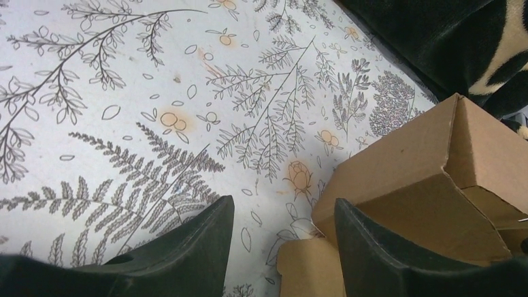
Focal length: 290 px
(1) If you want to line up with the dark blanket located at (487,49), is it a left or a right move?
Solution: The dark blanket located at (487,49)? right.
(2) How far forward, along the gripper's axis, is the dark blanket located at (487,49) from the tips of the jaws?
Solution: Looks like 18.1 cm.
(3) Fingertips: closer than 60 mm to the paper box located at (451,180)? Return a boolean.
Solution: False
